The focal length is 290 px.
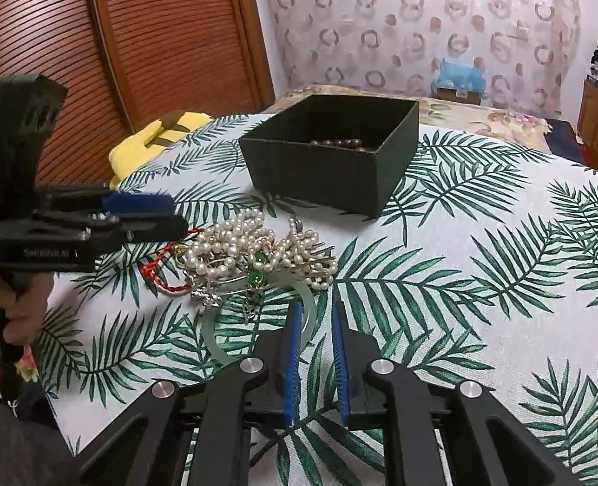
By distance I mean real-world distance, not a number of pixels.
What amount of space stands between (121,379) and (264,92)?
5.125 ft

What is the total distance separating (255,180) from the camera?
26.6 cm

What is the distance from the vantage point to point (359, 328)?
153 mm

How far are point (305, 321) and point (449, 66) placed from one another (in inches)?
82.64

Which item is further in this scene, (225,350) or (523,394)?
(225,350)

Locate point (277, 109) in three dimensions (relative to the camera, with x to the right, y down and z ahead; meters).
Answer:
(-0.107, -0.612, 1.220)

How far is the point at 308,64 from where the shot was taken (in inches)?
78.30

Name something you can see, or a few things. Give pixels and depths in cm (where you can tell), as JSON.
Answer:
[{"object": "yellow plush toy", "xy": [155, 141], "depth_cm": 69.2}, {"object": "red cord bracelet", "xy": [160, 275]}, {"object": "brown wooden bead bracelet", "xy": [341, 142]}, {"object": "black open box", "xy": [318, 177], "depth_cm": 21.9}, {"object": "pale jade bangle", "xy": [210, 336]}]

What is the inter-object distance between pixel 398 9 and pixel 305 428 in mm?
2209

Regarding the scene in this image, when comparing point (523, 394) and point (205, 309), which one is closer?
point (523, 394)

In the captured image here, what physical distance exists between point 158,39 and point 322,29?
1469 mm

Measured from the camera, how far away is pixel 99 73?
0.649m

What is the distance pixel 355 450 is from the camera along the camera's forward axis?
0.346 feet

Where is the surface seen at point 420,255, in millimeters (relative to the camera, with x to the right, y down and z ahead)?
(81, 9, 180)

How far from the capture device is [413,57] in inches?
62.84

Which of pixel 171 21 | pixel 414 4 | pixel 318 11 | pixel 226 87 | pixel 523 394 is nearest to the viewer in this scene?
pixel 523 394

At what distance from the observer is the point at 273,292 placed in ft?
0.602

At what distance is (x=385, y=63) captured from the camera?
1722 mm
